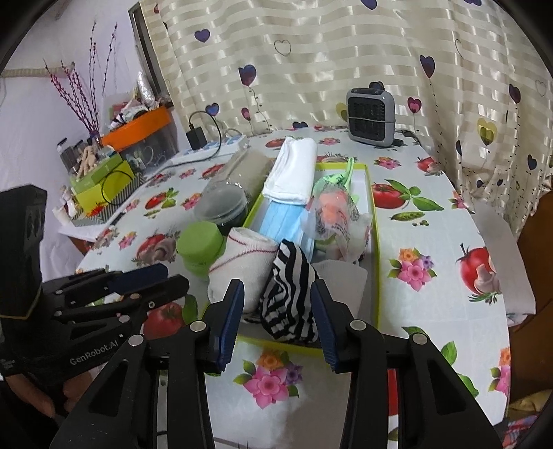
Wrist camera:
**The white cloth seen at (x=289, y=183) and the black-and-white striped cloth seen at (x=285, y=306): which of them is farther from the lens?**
white cloth

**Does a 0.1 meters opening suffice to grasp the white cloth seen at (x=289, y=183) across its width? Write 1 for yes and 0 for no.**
1

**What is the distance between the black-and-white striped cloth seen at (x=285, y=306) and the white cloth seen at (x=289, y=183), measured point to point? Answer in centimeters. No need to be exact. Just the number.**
13

